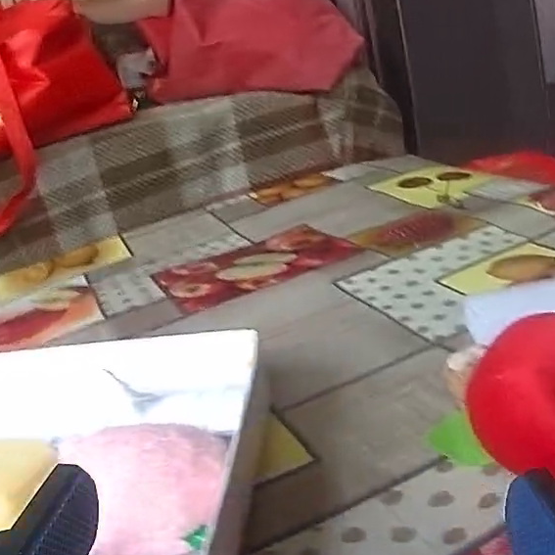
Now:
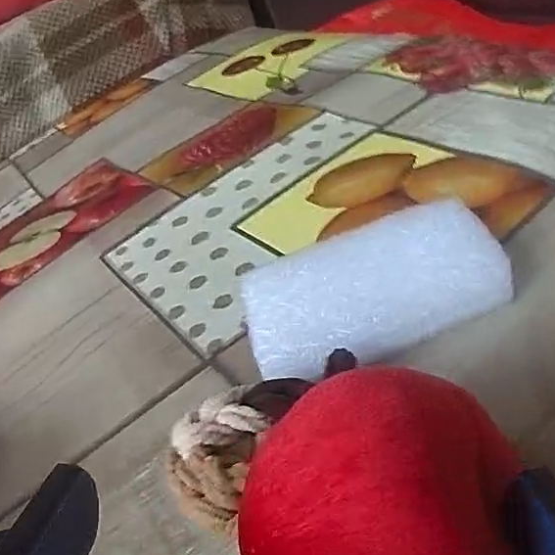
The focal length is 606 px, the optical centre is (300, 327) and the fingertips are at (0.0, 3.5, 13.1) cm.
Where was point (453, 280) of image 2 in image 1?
out of view
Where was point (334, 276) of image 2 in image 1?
[529, 298]
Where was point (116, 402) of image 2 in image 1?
[373, 357]
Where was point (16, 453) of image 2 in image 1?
[296, 376]
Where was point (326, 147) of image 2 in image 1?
[494, 245]
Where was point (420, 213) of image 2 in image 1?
out of view
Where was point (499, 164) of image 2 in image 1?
out of view
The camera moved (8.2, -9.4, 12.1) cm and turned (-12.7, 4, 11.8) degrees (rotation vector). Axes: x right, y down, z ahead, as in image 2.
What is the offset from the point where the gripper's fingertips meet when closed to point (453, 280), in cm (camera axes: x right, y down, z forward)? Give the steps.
In image 1: out of view, so can't triangulate
Estimated depth ≈ 19.0 cm
Right of the camera = (x - centre x) · depth / focal length = (453 - 300) · 19.0 / 606 = 4.8 cm
Down from the camera = (y - centre y) · depth / focal length = (280 - 327) · 19.0 / 606 = -1.5 cm
Offset = (right, down, depth) - fingertips = (4.8, -1.5, 19.0) - (0.0, 3.5, 13.1) = (4.8, -5.0, 5.9) cm
Is that point where the fingertips would close? no
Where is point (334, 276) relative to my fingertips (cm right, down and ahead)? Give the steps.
In image 1: (529, 298)
Lens distortion: significant, but it mostly cancels in the depth
Without the rotation = (529, 298) rotated by (12.7, -4, -11.8) degrees = (466, 119)
Disparity in y = 119 - 276 = -157 px
Pixels from centre = 119 - 327 = -208 px
Depth = (focal length · move down - pixels from centre · move ahead) / disparity = (606 · (-9.4) - (-208) · 12.1) / (-157) = (-5696.4 - (-2516.8)) / (-157) = -3179.6 / (-157) = 20.3 cm
Right of the camera = (x - centre x) · depth / focal length = (334 - 300) · 20.3 / 606 = 1.1 cm
Down from the camera = (y - centre y) · depth / focal length = (276 - 327) · 20.3 / 606 = -1.7 cm
Offset = (right, down, depth) - fingertips = (1.1, -1.7, 20.3) - (0.0, 3.5, 13.1) = (1.1, -5.2, 7.2) cm
Is that point where the fingertips would close? no
